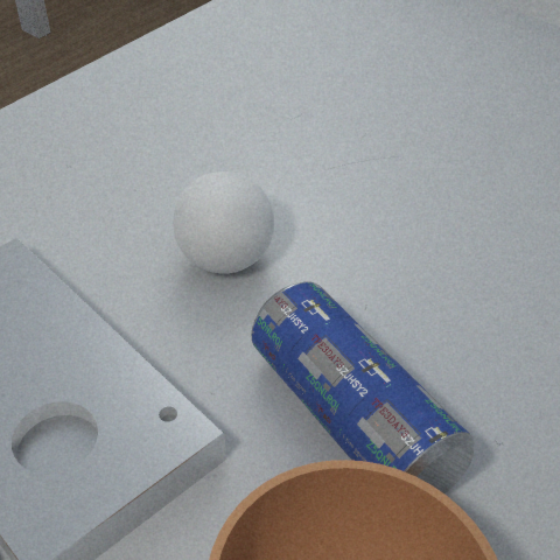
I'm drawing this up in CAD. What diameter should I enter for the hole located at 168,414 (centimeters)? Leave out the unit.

1

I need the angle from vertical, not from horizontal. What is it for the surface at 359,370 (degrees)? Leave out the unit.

81

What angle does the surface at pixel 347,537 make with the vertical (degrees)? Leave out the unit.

31

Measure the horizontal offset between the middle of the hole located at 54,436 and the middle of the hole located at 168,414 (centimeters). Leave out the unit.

6

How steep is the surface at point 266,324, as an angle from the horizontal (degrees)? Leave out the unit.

55

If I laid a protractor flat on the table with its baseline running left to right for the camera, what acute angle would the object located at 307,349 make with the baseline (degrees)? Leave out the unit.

56

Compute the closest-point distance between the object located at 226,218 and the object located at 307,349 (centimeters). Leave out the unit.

5

